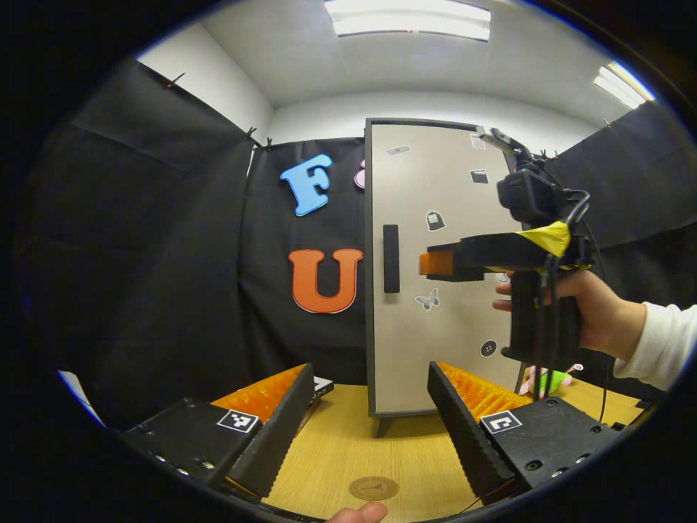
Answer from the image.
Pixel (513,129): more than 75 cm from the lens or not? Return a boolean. True
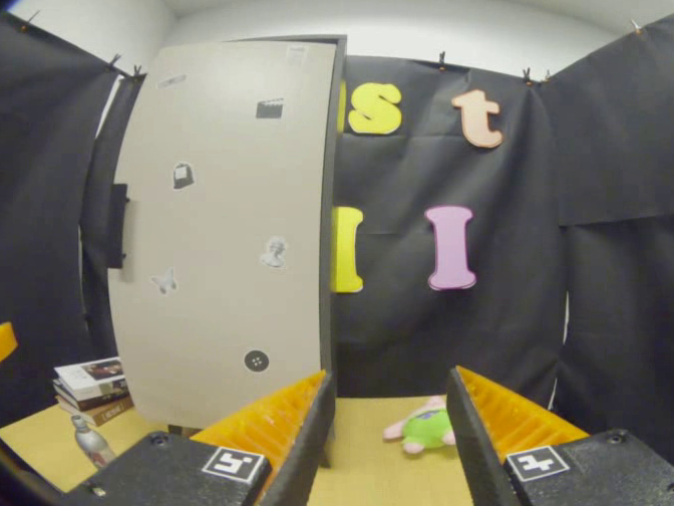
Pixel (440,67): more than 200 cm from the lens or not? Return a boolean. False
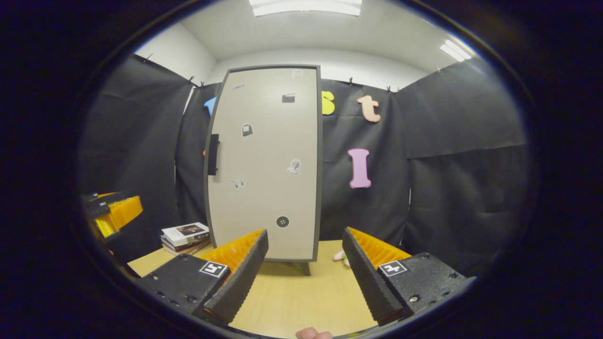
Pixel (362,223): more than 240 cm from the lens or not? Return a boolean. False
